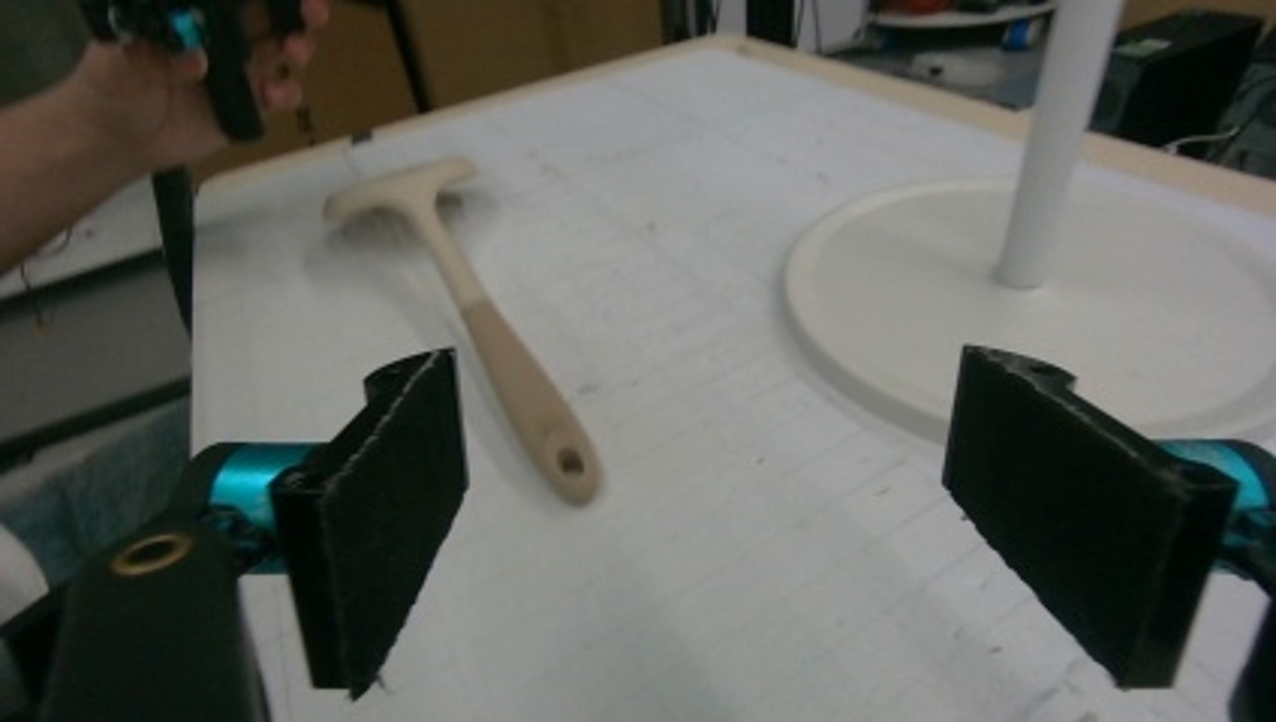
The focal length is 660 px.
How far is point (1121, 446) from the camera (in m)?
0.068
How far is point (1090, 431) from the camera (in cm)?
7.2
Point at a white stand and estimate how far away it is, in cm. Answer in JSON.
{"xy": [1151, 314], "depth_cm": 26.3}
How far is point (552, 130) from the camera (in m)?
0.544
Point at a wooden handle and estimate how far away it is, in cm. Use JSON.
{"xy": [537, 413], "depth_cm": 25.6}
